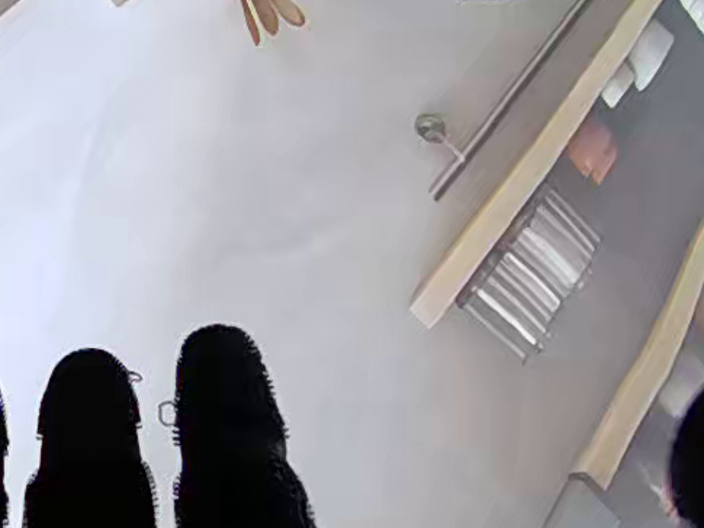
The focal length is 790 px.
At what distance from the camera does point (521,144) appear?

around 848 mm

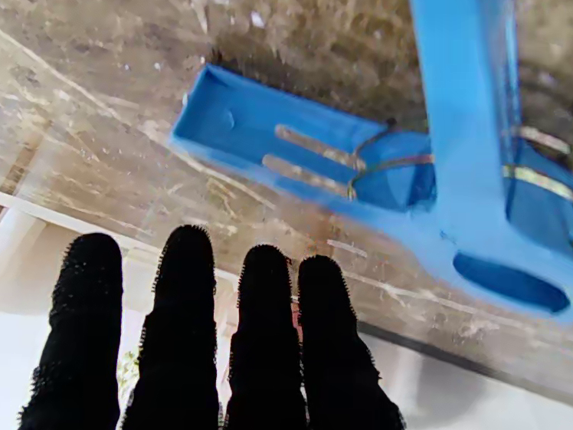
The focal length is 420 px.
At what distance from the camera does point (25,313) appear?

around 548 mm

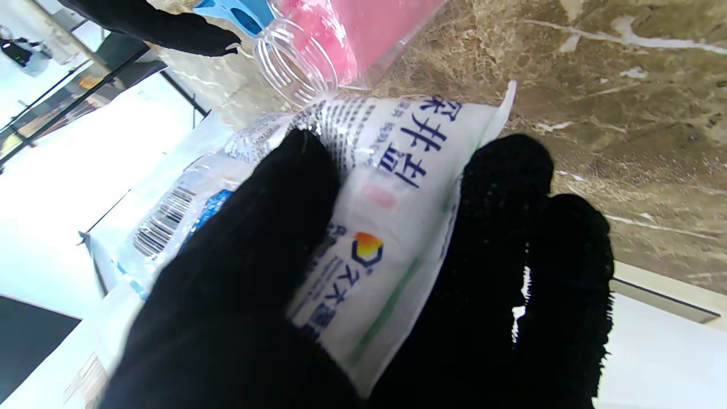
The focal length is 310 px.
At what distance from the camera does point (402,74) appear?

around 305 mm

